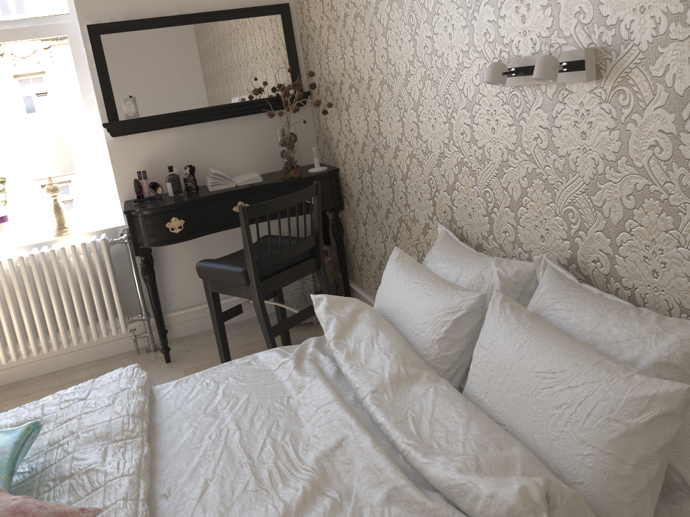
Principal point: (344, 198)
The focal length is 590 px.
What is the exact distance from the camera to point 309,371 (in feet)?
5.36

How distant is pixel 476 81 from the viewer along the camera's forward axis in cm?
175

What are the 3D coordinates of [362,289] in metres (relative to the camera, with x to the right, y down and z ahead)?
(0.09, 0.49, 3.23)

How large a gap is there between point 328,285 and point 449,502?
1.68m

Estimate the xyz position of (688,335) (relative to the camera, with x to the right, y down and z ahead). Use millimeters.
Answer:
(624, 249, 1080)

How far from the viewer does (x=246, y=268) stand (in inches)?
95.8

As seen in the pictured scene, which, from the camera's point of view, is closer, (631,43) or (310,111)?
(631,43)

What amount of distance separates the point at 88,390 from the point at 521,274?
124 cm

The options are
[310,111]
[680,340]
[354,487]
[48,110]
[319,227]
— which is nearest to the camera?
[680,340]

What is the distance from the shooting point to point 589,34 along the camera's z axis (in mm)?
1292

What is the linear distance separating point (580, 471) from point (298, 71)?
107 inches

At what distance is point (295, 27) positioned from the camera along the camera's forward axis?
11.0ft

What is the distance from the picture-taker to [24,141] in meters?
2.93

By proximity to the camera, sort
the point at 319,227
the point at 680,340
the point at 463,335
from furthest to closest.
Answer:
the point at 319,227 → the point at 463,335 → the point at 680,340

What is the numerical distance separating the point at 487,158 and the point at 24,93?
259cm

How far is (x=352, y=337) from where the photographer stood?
1.70 meters

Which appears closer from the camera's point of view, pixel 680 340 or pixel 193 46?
pixel 680 340

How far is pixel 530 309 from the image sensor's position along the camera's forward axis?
1438 mm

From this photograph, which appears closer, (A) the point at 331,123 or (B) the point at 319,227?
(B) the point at 319,227

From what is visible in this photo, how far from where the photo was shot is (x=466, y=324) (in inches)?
60.2

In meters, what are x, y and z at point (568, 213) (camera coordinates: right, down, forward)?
(0.56, 0.04, 1.48)

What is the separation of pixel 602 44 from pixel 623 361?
65 cm

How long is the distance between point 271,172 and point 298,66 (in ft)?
2.04
